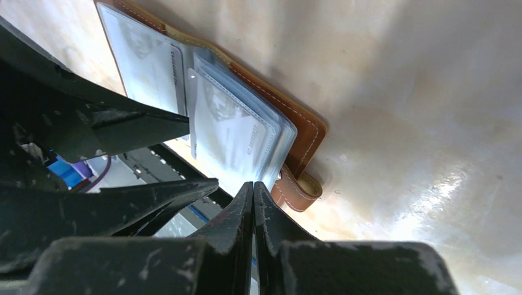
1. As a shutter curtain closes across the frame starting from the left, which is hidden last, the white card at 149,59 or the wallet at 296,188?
The wallet.
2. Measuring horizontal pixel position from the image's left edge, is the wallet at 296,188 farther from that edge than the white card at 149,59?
Yes.
